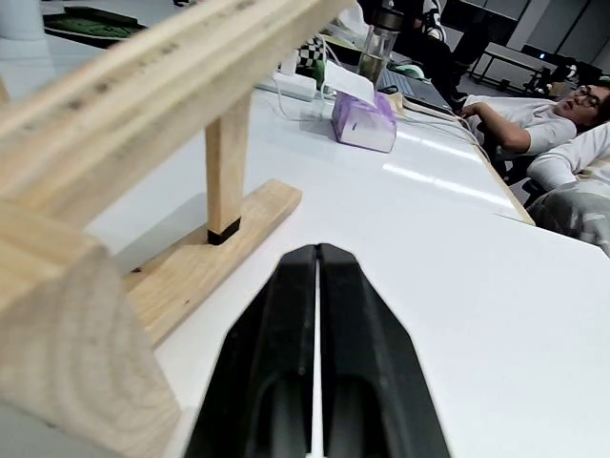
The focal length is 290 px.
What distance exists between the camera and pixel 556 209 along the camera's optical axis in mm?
589

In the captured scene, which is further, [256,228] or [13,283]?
[256,228]

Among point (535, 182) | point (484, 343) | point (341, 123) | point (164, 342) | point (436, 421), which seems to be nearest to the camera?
point (436, 421)

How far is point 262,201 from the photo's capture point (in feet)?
0.879

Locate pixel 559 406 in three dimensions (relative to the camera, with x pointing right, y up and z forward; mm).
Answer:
(177, -118, 203)

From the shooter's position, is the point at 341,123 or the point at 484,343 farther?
the point at 341,123

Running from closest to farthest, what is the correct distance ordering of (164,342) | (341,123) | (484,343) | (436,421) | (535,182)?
(436,421), (164,342), (484,343), (341,123), (535,182)

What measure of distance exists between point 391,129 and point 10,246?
50.5 centimetres

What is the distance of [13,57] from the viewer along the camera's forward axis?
1.446 feet

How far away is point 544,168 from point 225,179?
1126 millimetres

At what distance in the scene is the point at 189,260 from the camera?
19.9 cm

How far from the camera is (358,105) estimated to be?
1.515 ft

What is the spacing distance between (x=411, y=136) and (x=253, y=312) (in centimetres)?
63.1

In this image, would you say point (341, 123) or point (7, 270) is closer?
point (7, 270)

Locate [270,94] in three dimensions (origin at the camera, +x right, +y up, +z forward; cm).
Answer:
(-8.5, 30.5, 60.4)

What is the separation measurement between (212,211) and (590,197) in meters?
0.689

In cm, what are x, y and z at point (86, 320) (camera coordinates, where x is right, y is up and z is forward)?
(-5.6, -2.0, 7.3)

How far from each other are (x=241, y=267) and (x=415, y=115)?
0.688 m

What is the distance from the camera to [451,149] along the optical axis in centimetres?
60.6

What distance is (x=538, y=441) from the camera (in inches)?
7.14

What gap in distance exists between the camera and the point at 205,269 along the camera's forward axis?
19.7 cm

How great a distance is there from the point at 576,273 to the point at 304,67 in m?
0.674

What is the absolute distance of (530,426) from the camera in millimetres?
187
